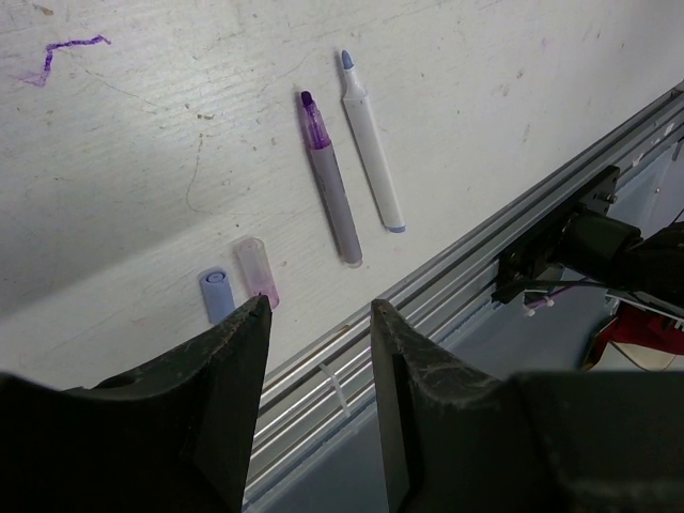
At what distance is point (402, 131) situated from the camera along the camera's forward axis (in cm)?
23.4

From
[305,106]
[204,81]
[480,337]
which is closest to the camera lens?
[204,81]

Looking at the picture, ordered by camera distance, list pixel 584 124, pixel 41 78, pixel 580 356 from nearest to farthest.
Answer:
1. pixel 41 78
2. pixel 584 124
3. pixel 580 356

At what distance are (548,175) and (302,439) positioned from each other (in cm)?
31.1

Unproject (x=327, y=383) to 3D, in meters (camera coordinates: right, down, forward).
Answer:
(-0.005, 0.090, 0.308)

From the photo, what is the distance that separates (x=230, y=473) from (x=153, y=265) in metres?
0.104

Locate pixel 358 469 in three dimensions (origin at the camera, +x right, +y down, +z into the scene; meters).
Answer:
(0.024, 0.201, 0.401)

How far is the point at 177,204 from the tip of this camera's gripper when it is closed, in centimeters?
7.5

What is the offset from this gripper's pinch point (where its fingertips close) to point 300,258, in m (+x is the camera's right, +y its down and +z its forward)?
(-0.013, -0.018, 0.079)

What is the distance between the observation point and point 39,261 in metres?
0.149

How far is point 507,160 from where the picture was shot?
12.45 inches

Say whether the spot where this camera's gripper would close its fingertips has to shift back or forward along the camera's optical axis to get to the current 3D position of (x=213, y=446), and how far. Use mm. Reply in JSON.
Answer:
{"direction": "back", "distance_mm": 61}

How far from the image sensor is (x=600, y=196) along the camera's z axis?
0.455 meters

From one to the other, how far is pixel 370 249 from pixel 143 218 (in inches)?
5.43

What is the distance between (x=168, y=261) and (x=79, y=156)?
0.055 meters

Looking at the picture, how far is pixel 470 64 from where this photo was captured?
244mm

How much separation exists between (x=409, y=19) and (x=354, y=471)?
375 millimetres

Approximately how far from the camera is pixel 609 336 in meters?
0.824

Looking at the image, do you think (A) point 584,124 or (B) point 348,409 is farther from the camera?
(A) point 584,124

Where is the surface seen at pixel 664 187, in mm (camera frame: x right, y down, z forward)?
(489, -108, 615)

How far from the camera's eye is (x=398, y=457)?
0.093m

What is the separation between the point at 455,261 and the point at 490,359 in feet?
0.665

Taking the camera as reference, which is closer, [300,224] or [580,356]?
[300,224]

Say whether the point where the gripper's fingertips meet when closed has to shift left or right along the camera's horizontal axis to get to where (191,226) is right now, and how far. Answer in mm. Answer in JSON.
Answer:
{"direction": "left", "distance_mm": 56}

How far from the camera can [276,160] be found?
0.192 m

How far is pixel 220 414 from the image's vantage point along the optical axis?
0.094 metres

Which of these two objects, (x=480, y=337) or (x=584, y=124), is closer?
(x=584, y=124)
